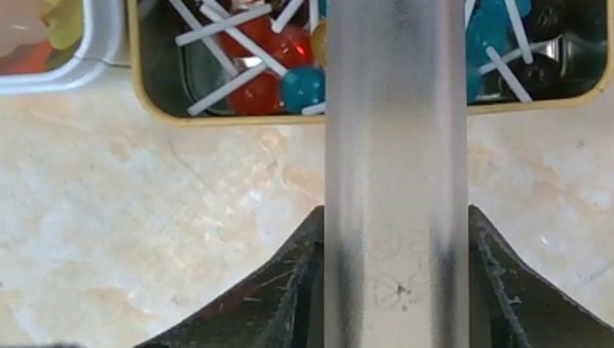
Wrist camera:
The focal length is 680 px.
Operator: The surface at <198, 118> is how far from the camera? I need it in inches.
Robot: I'd estimate 6.5 inches.
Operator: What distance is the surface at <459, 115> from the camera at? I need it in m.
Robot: Depth: 0.113 metres.
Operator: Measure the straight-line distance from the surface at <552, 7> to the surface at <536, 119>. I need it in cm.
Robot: Approximately 3.7 centimetres.
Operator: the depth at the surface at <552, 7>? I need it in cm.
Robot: Close to 18.4 centimetres.
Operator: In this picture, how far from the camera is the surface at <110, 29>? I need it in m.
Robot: Close to 0.158 metres.
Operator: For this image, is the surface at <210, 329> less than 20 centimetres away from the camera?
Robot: Yes.
